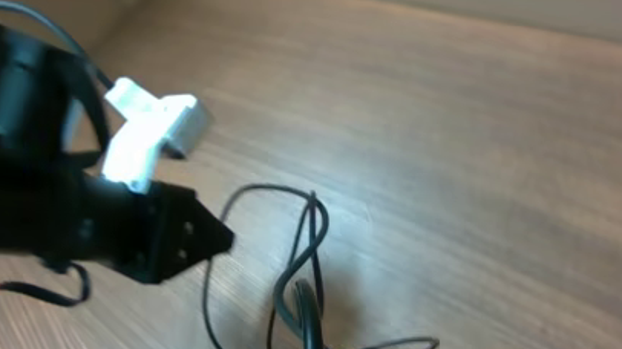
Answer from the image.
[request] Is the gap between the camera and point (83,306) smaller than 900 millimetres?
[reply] yes
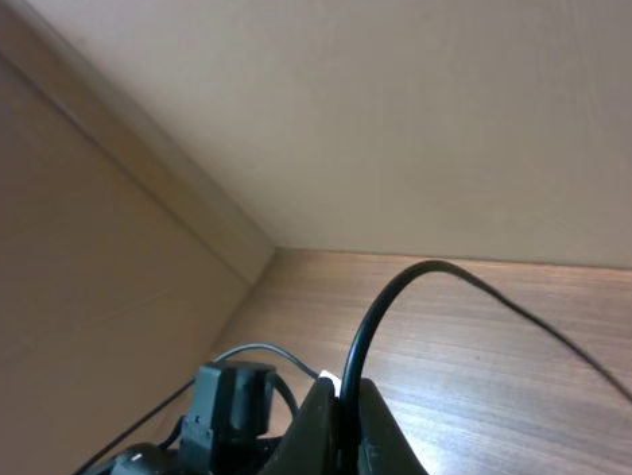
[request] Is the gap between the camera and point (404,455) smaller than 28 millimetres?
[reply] no
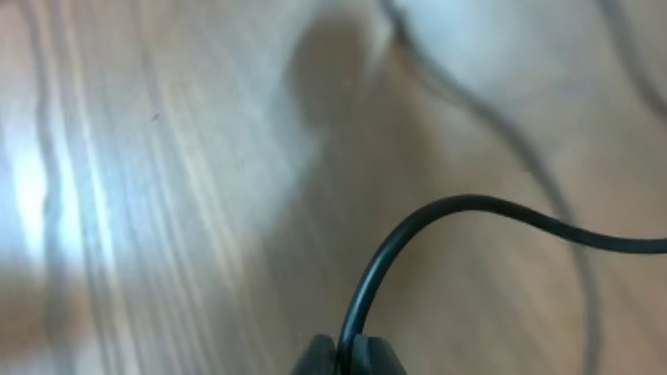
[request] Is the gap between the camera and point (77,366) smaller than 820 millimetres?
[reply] yes
